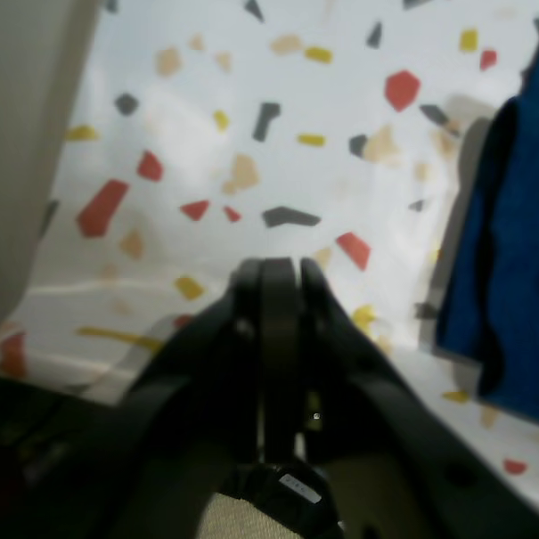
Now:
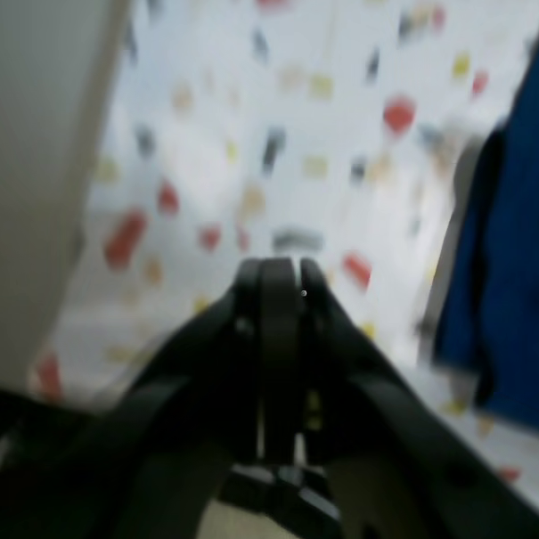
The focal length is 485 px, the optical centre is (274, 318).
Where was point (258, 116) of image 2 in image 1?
[251, 86]
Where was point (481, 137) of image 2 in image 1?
[489, 116]
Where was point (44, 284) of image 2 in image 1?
[12, 260]
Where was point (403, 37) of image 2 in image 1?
[407, 11]
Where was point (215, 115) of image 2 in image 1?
[205, 80]
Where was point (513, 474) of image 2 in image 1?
[518, 468]
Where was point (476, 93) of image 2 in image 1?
[484, 69]
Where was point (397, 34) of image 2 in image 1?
[402, 7]
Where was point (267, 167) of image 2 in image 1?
[260, 138]
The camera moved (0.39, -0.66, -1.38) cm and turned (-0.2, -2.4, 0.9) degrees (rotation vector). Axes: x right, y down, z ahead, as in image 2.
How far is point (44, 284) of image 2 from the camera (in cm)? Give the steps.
Same point in image 1: (12, 260)
Lens distortion: small
Without the rotation = (12, 260) rotated by (0.2, 2.4, -0.9) degrees = (37, 263)
Parallax in y = 263 - 284 = -21 px
Pixels from centre = 263 - 318 = -55 px
Depth = (focal length * move down - pixels from centre * move ahead) / parallax = (485 * (-0.66) - (-55) * (-1.38)) / (-21) = (-320.1 - 75.9) / (-21) = -396 / (-21) = 18.9 cm
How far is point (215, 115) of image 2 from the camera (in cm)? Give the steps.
Same point in image 1: (205, 80)
Lens distortion: small
Without the rotation = (205, 80) rotated by (0.2, 2.4, -0.9) degrees = (222, 80)
Parallax in y = 80 - 115 = -35 px
Pixels from centre = 80 - 318 = -238 px
Depth = (focal length * move down - pixels from centre * move ahead) / parallax = (485 * (-0.66) - (-238) * (-1.38)) / (-35) = (-320.1 - 328.44) / (-35) = -648.54 / (-35) = 18.5 cm
